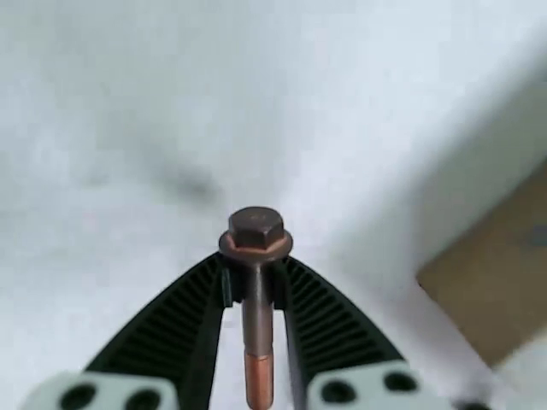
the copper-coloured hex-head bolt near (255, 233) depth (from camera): 4 in
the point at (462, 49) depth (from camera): 5 in
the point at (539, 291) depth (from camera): 4 in
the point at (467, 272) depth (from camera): 5 in
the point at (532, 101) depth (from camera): 5 in
